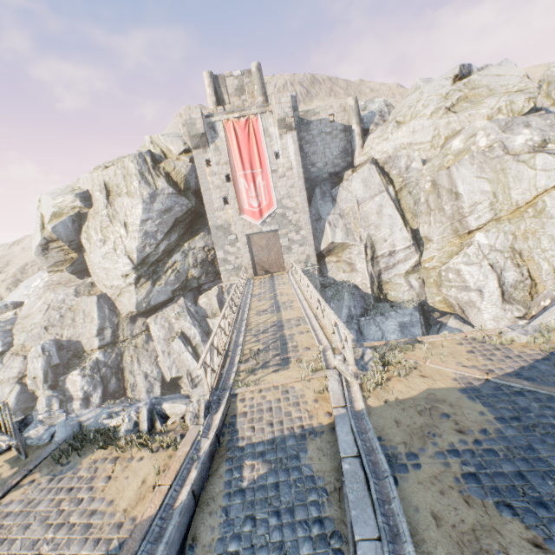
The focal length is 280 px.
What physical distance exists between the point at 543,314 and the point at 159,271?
27.0m

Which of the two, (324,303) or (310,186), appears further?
(310,186)

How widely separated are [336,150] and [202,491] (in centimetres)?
2815

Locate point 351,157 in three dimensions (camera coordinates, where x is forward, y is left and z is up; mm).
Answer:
(27297, -7293, 11814)

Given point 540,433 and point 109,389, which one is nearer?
point 540,433

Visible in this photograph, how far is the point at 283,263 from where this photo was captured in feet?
85.8

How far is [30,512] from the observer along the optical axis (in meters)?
5.61

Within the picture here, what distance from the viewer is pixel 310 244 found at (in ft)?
84.2

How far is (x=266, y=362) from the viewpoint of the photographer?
963 centimetres

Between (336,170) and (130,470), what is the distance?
27.5 meters

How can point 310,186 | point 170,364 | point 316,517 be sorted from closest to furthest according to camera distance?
point 316,517 < point 170,364 < point 310,186

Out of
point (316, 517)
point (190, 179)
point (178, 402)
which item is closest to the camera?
point (316, 517)

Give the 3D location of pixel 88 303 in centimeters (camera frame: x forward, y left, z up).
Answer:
(2625, 1784, -242)

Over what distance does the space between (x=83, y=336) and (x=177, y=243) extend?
11748 millimetres

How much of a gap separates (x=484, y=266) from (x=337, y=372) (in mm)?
15511

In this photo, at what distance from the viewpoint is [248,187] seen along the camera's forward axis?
24.3m

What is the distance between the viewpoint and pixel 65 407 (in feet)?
71.1

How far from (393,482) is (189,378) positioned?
2211 centimetres

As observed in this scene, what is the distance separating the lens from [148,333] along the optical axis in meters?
25.8

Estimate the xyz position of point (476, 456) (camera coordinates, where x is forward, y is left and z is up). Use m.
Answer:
(5.06, -3.63, -3.27)

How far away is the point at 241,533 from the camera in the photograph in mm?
5055

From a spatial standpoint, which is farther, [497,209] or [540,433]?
[497,209]

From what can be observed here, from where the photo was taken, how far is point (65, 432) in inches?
311
